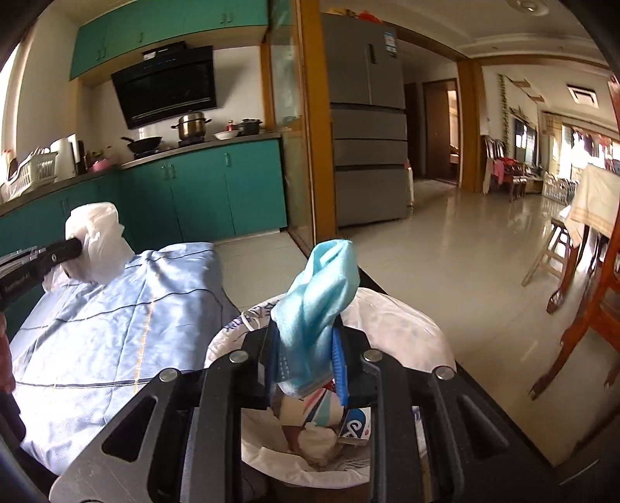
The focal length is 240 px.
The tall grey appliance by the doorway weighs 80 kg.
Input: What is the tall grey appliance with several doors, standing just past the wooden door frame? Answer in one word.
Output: Fridge
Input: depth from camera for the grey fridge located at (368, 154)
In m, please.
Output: 1.72 m
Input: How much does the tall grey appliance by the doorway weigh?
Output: It weighs 80 kg.
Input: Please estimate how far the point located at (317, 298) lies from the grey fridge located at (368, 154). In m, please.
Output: 1.86 m
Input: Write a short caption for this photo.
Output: Robot gripper working in a home kitchen
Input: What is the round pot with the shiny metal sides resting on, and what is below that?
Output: The pot is on the stove, which sits on the counter above the lower cabinets.
